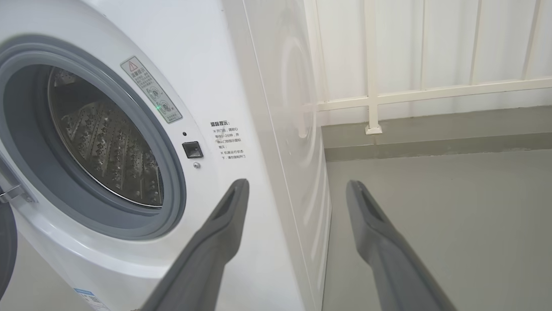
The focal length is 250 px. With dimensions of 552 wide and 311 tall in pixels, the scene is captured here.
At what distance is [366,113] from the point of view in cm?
119.1

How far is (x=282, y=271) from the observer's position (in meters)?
0.363

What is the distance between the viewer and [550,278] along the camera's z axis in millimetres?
476

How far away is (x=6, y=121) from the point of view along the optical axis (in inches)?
15.35

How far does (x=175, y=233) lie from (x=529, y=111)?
1447 millimetres

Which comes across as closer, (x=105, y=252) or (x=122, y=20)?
(x=122, y=20)

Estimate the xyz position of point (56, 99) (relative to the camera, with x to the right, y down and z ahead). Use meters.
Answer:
(-0.408, -0.104, 0.473)

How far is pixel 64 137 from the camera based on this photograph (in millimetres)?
501

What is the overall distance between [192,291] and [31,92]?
526 millimetres

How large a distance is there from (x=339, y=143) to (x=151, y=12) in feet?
3.250

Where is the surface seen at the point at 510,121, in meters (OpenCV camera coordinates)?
(0.981, -0.145, 0.973)

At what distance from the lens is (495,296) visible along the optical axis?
1.574 ft

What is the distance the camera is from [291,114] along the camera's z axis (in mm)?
400

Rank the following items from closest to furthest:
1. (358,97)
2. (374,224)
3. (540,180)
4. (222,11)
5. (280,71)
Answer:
(374,224), (222,11), (280,71), (540,180), (358,97)

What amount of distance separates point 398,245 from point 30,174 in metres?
0.593

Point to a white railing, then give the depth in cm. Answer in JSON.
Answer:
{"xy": [371, 51], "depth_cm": 100.1}

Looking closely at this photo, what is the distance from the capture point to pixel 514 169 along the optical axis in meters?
0.809

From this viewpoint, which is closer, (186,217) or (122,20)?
(122,20)
